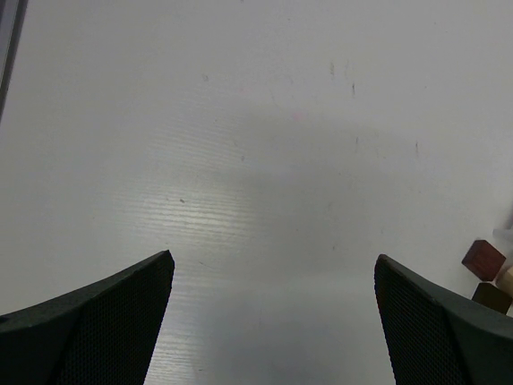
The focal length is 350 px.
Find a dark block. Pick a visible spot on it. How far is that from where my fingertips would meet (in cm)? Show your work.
Where the fingertips would meet: at (271, 258), depth ≈ 14.9 cm
Dark block: at (482, 260), depth ≈ 33.1 cm
Ahead = object depth - fingertip depth = 33.1 - 14.9 = 18.2 cm
Right of the fingertips ≈ 19.3 cm
Down from the fingertips ≈ 2.3 cm
Distance = √(ahead² + right² + down²) = √(18.2² + 19.3² + 2.3²) = 26.6 cm
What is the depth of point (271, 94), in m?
0.327
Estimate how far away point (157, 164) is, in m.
0.300
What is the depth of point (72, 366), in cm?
8.1
